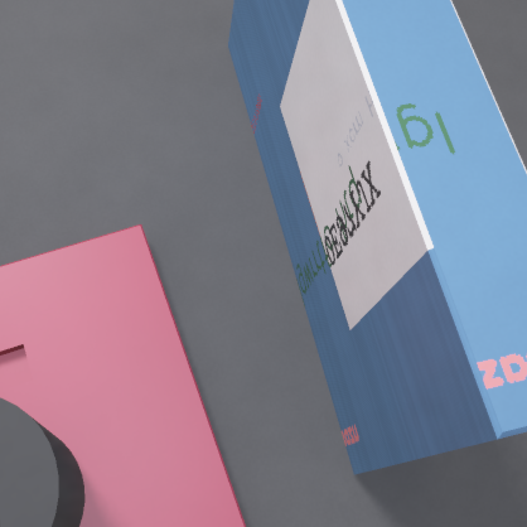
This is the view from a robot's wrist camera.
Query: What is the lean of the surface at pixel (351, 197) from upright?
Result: About 0°
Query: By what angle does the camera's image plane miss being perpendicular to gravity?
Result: About 22°
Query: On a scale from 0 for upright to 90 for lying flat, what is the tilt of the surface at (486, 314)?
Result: About 90°
